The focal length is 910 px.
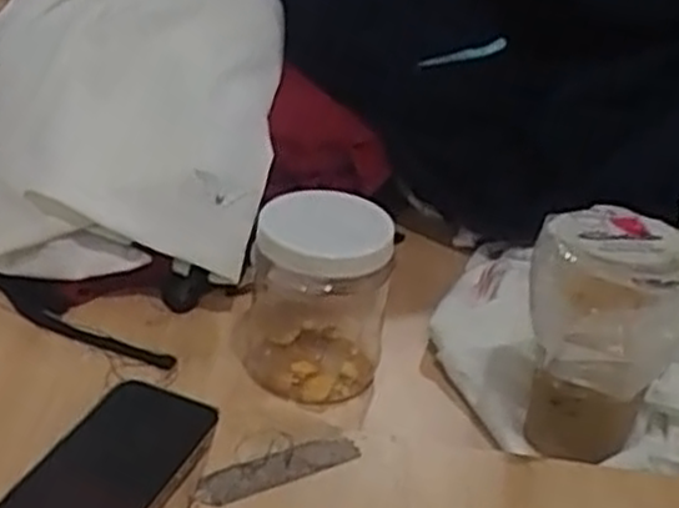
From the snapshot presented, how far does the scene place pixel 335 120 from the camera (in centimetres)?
80.3

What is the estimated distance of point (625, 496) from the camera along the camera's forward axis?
0.52m

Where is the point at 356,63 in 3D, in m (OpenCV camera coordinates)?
(0.017, -0.194, 0.919)

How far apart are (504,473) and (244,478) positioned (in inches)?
5.97

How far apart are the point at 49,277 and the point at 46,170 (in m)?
0.08

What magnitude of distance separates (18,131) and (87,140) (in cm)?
6.5

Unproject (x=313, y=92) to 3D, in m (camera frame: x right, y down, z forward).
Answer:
(-0.023, -0.143, 0.807)

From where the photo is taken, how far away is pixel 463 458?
546 mm

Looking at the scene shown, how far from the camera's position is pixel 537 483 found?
531 mm

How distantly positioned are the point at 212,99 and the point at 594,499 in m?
0.41

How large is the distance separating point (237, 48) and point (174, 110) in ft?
0.43

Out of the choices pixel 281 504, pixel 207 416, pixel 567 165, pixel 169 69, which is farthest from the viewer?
pixel 567 165

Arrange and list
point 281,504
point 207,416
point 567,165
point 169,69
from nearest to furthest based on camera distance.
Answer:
point 281,504, point 207,416, point 169,69, point 567,165

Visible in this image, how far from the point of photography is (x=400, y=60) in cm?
86.1

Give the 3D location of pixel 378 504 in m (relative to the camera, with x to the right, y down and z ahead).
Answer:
(0.022, 0.139, 0.505)

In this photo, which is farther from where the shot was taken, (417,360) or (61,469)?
(417,360)

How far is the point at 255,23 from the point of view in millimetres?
827

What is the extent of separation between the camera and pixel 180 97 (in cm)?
69.8

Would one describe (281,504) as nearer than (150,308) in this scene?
Yes

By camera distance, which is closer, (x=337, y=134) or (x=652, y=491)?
(x=652, y=491)

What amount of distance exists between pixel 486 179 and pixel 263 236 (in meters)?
0.30

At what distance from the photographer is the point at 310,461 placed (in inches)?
20.65

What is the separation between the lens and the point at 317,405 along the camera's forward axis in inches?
25.00
